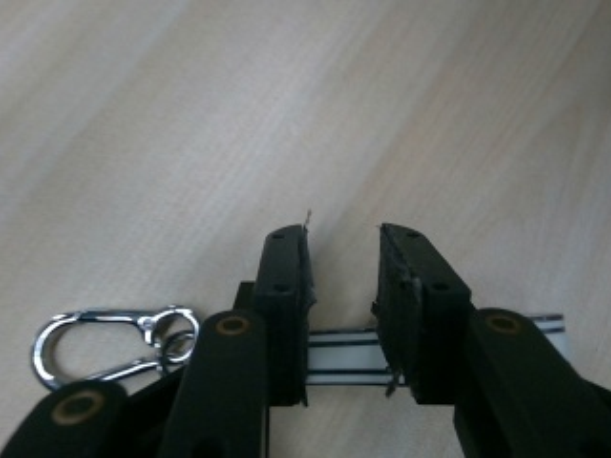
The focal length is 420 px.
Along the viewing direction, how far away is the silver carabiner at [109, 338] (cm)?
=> 11.6
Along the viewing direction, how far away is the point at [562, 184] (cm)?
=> 13.9
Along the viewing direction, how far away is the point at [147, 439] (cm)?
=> 6.2
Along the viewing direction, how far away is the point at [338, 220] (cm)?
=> 12.9
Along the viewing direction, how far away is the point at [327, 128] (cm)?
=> 13.5
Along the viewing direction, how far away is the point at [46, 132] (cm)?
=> 12.5
